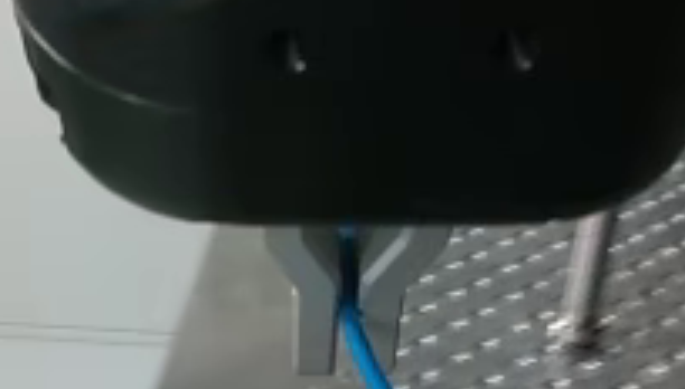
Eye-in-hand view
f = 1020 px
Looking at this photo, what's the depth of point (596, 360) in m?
0.328 m

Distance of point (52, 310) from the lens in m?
1.472 m

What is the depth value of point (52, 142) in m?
1.351 m

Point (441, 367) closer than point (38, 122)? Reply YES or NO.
YES

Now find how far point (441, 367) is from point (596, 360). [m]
0.050 m

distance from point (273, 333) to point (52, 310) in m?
1.215 m

